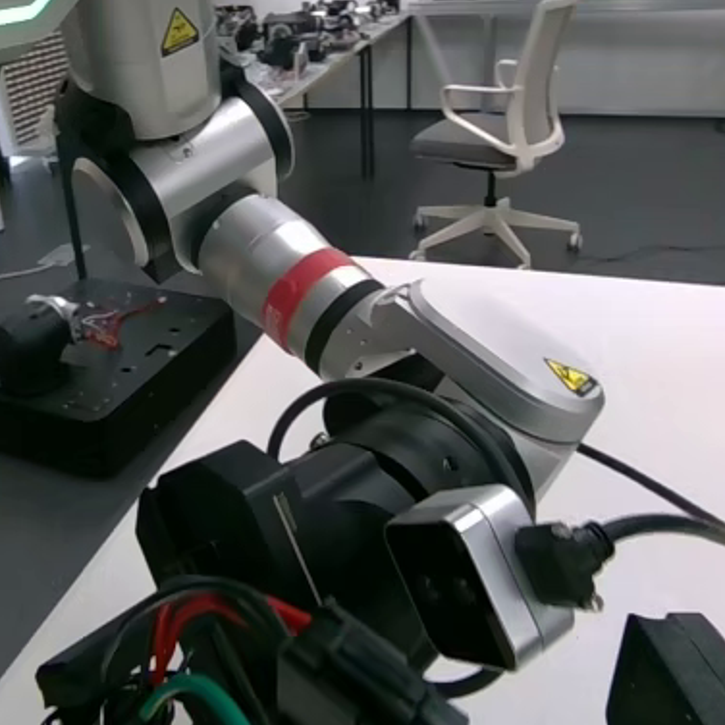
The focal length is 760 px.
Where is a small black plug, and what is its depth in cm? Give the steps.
Location: (558, 563)
Endpoints: (521, 565), (602, 565)
Size in the image = 602 - 521 = 81 px
Physical size ≈ 2.0 cm
Depth = focal length · physical size / size in the image = 760 · 2.0 / 81 = 18.8 cm
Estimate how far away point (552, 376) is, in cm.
33.8
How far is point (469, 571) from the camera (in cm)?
19.6
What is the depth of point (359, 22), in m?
3.938
